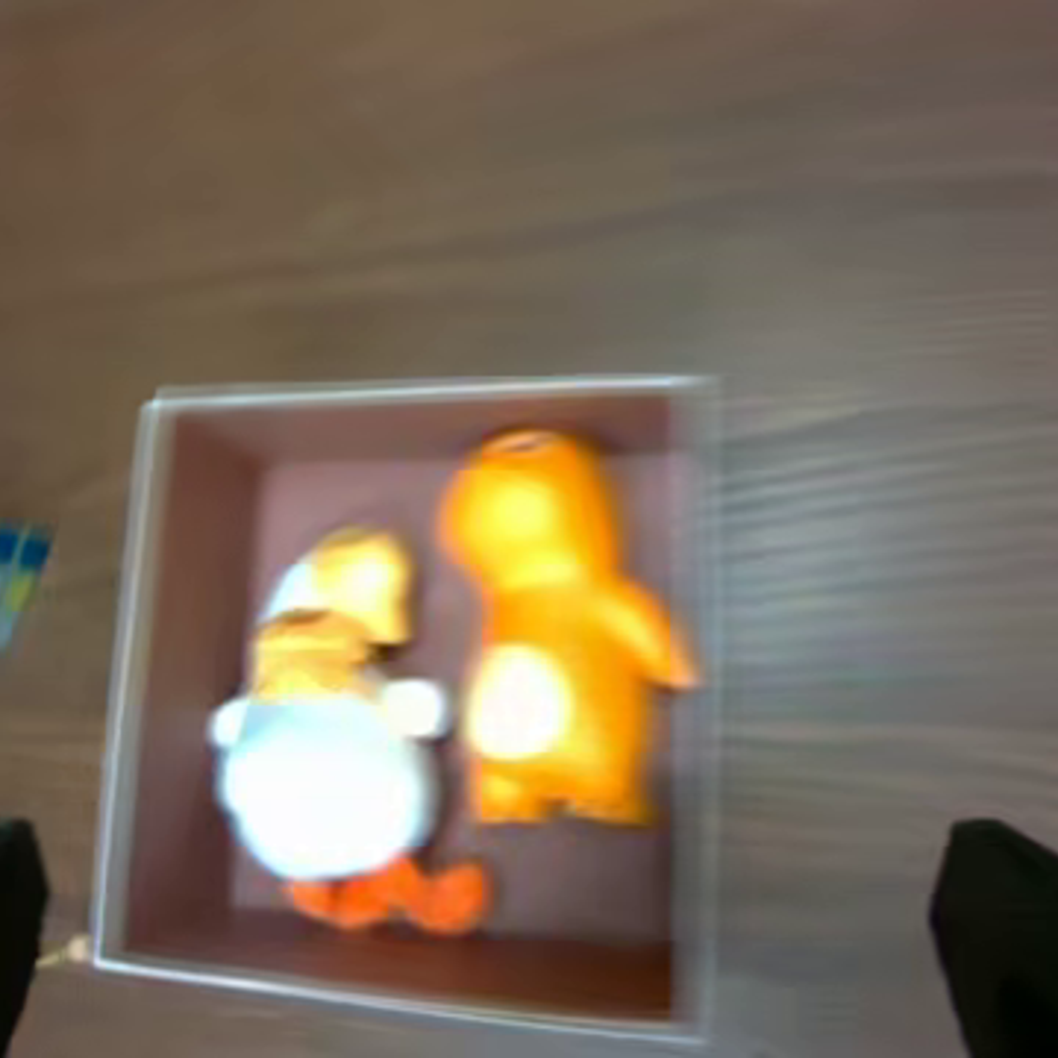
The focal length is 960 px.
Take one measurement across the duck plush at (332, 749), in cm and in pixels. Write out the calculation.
Actual size ≈ 13.6 cm
Edge pixels: (290, 573), (375, 924)
Size in pixels = √((375 - 290)² + (924 - 573)²) = 361 px
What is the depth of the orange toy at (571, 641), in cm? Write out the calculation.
Actual size ≈ 13.1 cm
Edge pixels: (549, 433), (591, 819)
Size in pixels = √((591 - 549)² + (819 - 433)²) = 388 px
Depth = focal length × actual size / size in pixels = 960 × 13.1 / 388 = 32.4 cm
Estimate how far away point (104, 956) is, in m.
0.307
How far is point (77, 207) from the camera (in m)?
0.480
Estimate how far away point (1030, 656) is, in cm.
34.2
